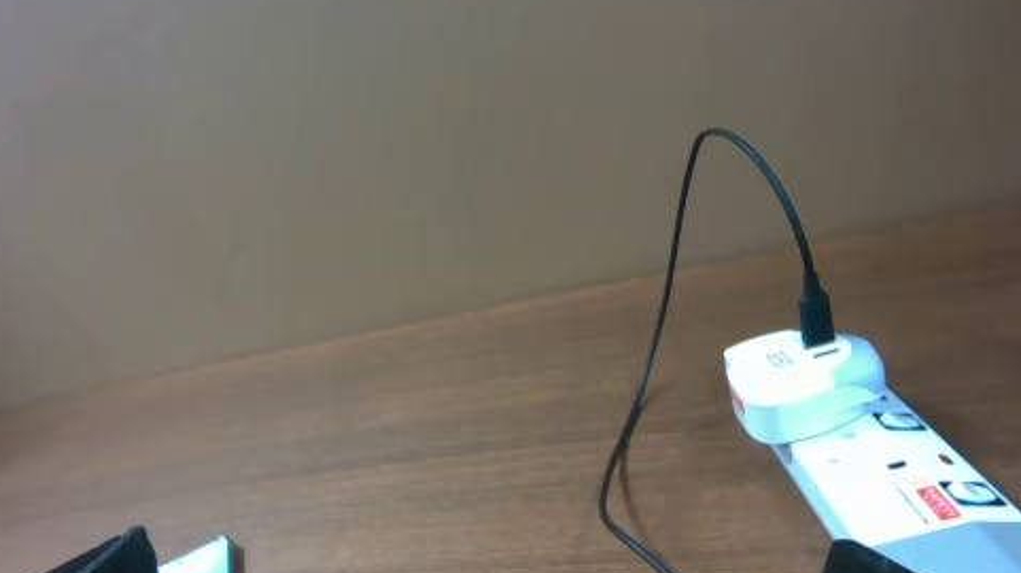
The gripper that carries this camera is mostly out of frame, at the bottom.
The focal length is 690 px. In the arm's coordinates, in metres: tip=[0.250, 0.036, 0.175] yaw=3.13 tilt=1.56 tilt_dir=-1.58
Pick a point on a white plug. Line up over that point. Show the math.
White plug: at (803, 391)
Where the gripper would land: below the picture
Gap right in the picture ≈ 0.110 m
Gap up in the picture ≈ 0.205 m
Picture right, in the arm's axes = (cos(yaw), sin(yaw)) = (cos(3.13), sin(3.13)) = (-1.000, 0.012)
Picture up, in the arm's axes = (-sin(yaw), cos(yaw)) = (-0.012, -1.000)
Move = gap right × picture right + gap up × picture up = 0.110 × (-1.000, 0.012) + 0.205 × (-0.012, -1.000) = (-0.112, -0.204) m
Target = tip + move = (0.250, 0.036) + (-0.112, -0.204) = (0.138, -0.168) m
Length of the move = √((-0.112)² + (-0.204)²) = 0.233 m
Lined up already (within 0.02 m)? 0.233 ≥ 0.02, so no
